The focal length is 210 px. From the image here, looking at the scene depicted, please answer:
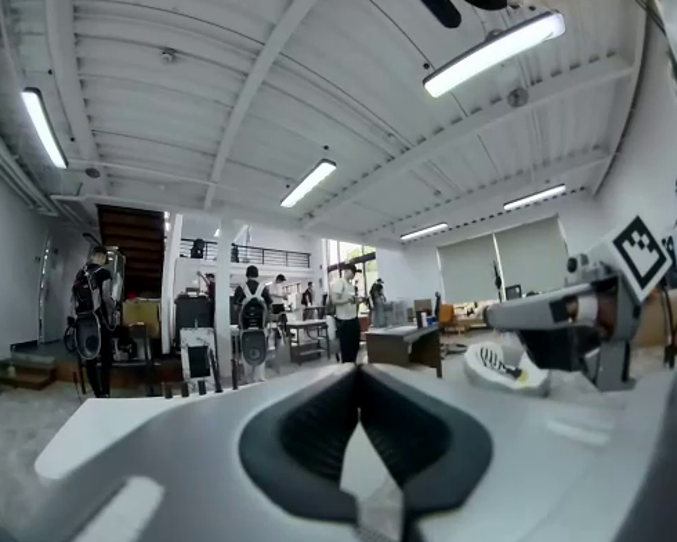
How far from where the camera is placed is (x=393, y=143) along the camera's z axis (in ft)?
6.962

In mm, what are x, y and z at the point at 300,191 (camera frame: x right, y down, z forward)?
(-490, -1004, 2525)

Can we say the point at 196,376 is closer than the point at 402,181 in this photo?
Yes

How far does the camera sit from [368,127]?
1898mm

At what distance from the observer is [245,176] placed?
2.608 m

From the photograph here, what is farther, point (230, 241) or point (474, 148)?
point (230, 241)

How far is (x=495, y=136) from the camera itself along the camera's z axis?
1849 mm

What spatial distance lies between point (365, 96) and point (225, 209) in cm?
277.7

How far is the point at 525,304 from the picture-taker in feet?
0.460

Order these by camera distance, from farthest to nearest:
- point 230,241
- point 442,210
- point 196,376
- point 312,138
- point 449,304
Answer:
point 449,304 → point 442,210 → point 230,241 → point 196,376 → point 312,138

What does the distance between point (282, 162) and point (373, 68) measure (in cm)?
154.5

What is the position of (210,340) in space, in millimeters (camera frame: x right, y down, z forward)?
(-1688, 928, 2494)

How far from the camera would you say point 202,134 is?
1.751 meters

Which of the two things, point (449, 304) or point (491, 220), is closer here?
point (491, 220)

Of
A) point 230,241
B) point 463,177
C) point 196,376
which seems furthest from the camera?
point 230,241

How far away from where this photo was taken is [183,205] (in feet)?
9.066

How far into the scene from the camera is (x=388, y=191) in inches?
127.14

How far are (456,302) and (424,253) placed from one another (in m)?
1.380

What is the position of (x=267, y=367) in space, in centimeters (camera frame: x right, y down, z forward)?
(-121.4, 162.9, 332.1)

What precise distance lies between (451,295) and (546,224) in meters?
2.673

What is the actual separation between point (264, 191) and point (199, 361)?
2.579 meters

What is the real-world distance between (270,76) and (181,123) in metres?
1.052

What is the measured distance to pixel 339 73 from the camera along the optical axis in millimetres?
1279
